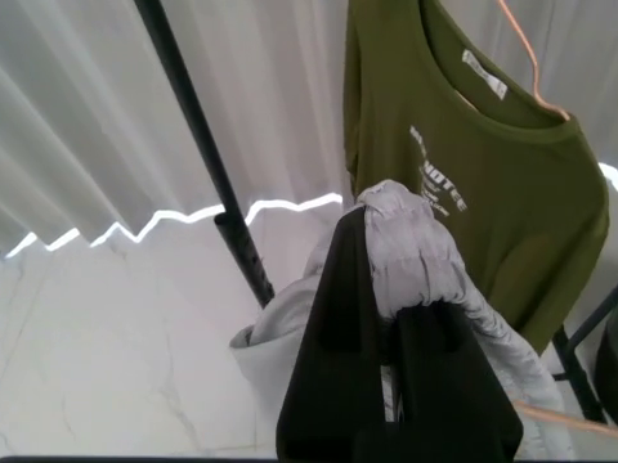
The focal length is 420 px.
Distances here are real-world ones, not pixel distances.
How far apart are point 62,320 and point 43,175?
47.1cm

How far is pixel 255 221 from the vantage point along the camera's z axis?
5.056 ft

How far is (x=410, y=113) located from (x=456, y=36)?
0.467 ft

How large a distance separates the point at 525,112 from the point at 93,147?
1.28 metres

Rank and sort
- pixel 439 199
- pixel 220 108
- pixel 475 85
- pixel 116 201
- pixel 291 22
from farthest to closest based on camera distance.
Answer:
pixel 116 201
pixel 220 108
pixel 291 22
pixel 439 199
pixel 475 85

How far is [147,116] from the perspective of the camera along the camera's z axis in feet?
4.02

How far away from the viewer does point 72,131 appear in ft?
4.08

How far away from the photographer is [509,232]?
0.43m

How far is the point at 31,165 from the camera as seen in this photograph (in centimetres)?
132.3

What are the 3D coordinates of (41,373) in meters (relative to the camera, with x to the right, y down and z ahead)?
(-0.803, 0.430, 1.300)

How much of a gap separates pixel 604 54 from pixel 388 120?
35.83 inches

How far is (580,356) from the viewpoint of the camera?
108.1 cm

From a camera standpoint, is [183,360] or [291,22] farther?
[183,360]

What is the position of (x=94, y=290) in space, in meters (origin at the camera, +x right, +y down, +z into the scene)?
(-0.724, 0.199, 1.456)

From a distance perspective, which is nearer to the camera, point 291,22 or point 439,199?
point 439,199

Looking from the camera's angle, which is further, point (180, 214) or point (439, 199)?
point (180, 214)

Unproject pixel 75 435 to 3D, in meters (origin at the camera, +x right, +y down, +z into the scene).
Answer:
(-0.639, 0.561, 1.175)

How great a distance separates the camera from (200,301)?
54.36 inches

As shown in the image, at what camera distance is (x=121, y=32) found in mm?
1028

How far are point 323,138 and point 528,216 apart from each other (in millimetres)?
965

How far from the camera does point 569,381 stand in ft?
3.46

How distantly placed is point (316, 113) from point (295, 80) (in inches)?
4.87

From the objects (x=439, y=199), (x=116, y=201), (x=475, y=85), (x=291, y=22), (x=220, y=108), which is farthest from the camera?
(x=116, y=201)
